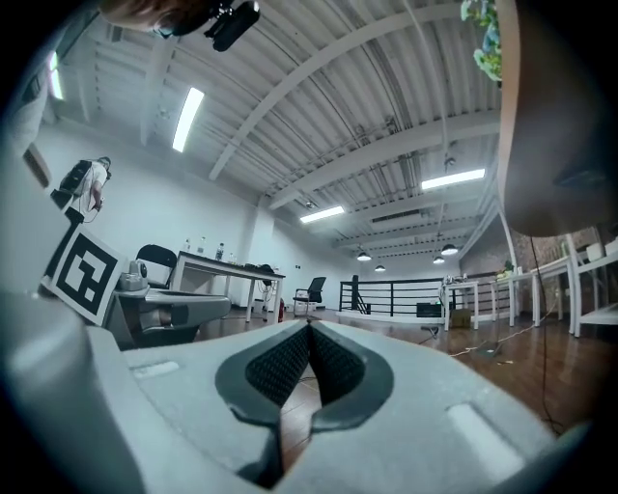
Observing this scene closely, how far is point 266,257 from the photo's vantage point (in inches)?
137.96

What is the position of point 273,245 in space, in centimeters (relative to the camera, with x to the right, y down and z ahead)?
(-105.8, -4.8, 395.3)

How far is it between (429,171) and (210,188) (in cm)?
467.4

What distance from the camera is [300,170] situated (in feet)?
9.27

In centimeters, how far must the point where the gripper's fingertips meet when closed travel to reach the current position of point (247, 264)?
203.3

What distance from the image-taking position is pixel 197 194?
245.5 cm

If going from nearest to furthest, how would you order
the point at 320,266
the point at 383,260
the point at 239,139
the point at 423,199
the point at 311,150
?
the point at 239,139 → the point at 311,150 → the point at 423,199 → the point at 320,266 → the point at 383,260

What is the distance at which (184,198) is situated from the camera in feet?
7.41

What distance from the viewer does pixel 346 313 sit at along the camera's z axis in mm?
3704

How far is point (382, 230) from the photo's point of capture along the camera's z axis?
16.879ft

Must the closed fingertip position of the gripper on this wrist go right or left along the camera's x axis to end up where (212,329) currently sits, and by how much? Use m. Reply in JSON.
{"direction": "left", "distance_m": 1.110}

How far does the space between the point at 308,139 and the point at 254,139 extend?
0.96 meters

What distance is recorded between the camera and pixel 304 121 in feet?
5.97

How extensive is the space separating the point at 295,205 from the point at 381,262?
5.30m

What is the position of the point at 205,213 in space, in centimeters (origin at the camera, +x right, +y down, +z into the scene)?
(-223.5, -70.6, 260.3)

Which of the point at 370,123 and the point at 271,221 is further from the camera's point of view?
the point at 271,221

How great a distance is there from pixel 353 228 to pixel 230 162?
4.37 m

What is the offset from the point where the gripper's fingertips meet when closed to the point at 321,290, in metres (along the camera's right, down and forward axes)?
(0.209, 0.898, 2.968)

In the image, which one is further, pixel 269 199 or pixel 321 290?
pixel 269 199

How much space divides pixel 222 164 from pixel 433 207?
5312 mm

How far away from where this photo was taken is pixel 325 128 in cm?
193.0

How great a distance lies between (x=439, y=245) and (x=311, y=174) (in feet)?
20.39

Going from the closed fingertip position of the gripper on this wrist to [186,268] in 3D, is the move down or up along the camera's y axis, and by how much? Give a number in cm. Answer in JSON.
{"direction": "down", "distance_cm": 34.9}

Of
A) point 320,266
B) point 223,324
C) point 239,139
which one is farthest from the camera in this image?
point 320,266

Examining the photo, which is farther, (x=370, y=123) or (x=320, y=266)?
(x=320, y=266)

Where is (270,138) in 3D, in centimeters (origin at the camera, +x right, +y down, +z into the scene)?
(-71.1, -189.5, 212.3)

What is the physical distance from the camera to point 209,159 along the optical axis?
240.1 cm
